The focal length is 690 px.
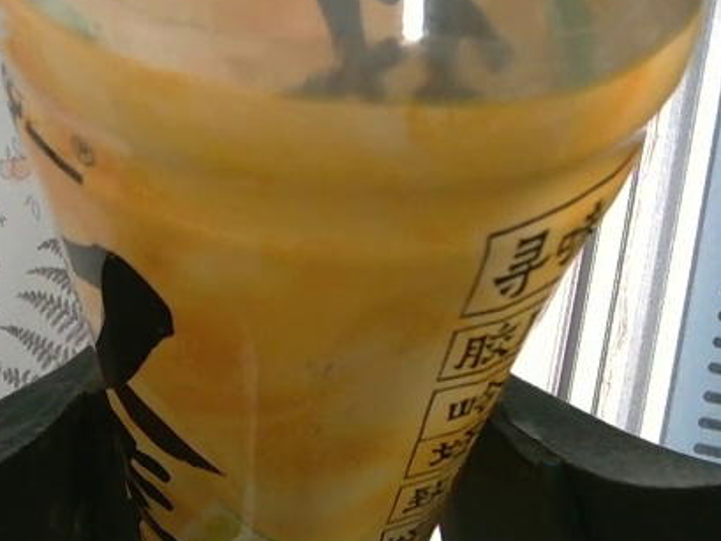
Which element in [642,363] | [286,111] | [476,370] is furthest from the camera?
[642,363]

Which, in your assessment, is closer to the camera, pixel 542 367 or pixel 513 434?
pixel 513 434

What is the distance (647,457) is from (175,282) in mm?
54

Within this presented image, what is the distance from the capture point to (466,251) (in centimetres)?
6.2

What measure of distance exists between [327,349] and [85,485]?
4.7 centimetres

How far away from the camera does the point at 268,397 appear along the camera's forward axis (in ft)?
0.218

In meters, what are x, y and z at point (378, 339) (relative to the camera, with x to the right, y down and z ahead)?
(0.002, 0.006, 0.065)

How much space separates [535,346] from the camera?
1.023 feet

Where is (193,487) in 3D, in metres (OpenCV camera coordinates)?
(-0.019, 0.025, 0.078)

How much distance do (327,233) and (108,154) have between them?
0.019 meters

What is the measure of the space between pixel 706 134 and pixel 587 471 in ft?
0.923

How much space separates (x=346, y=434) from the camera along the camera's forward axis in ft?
0.241

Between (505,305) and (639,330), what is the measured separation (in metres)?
0.263

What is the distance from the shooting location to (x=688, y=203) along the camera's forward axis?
12.18 inches

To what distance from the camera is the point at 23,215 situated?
12.60 inches

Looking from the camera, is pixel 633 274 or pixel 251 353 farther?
pixel 633 274

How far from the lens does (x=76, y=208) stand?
60 mm

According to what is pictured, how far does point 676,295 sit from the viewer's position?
1.015 feet

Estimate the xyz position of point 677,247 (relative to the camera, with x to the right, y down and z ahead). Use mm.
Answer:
(134, -10, 309)

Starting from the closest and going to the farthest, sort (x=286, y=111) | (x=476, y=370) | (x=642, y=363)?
(x=286, y=111) → (x=476, y=370) → (x=642, y=363)

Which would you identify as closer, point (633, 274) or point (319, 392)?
point (319, 392)

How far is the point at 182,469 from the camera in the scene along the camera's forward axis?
0.077 m
